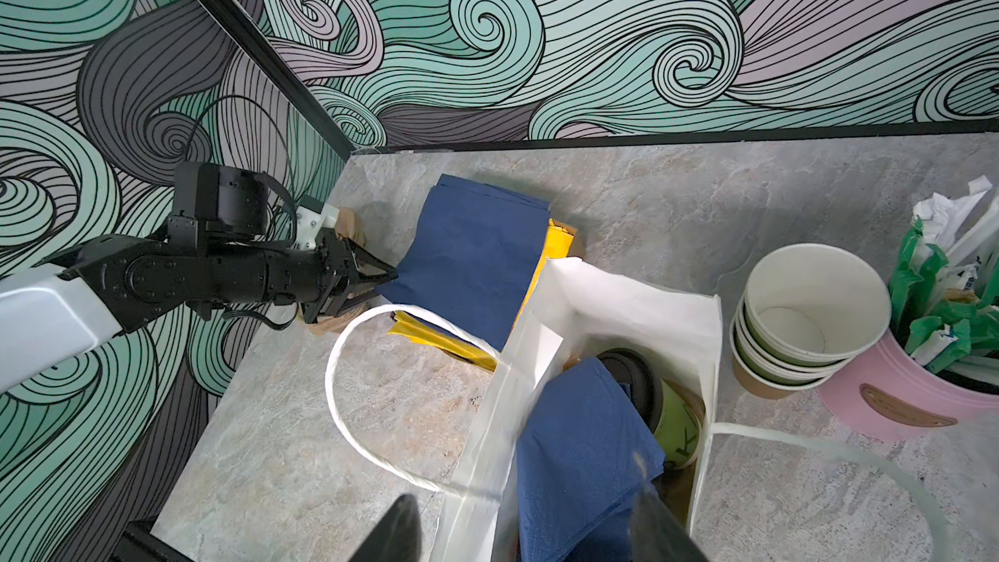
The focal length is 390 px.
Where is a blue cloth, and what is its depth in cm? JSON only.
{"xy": [467, 267], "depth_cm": 56.3}
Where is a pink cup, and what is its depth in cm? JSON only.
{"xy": [884, 395], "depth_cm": 30.9}
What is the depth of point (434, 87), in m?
0.70
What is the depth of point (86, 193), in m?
0.54
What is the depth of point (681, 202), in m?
0.56
